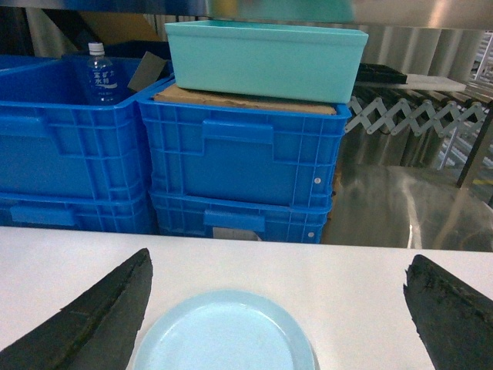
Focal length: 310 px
Question: Could you estimate how far the blue tray at (224, 335) is from the camera?
Answer: Around 35.8 centimetres

Question: I want to know how far the turquoise box at (266, 58) is from the camera.
Answer: Around 47.9 centimetres

Question: Would a move to the left bring the gripper in line with the blue tray at (224, 335)? (Y/N)
Answer: Y

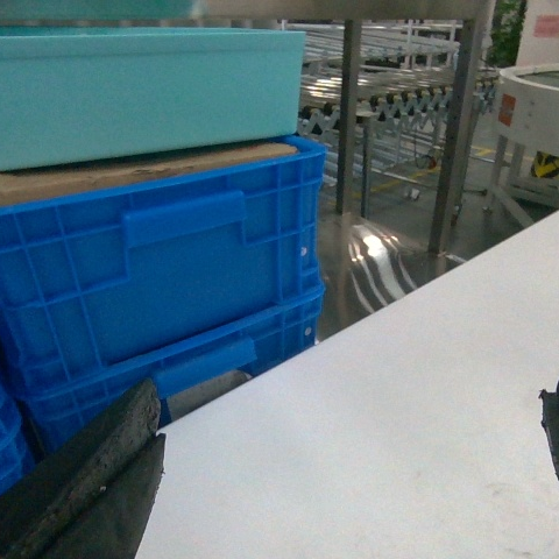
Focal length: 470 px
Question: Could you estimate how far the turquoise box at (120, 80) is from the camera?
Answer: Around 39.7 centimetres

Question: Would a move to the left bring the gripper in line with the turquoise box at (120, 80)? (Y/N)
Answer: Y

